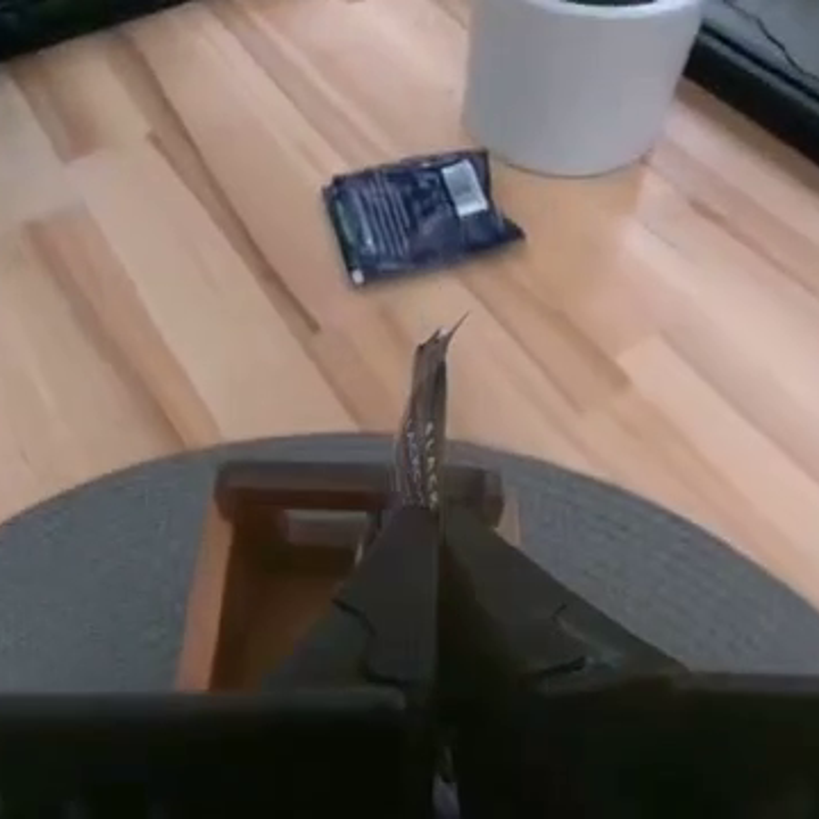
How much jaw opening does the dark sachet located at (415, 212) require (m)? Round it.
About 0.06 meters across.
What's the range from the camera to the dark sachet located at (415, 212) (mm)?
308 millimeters, roughly.
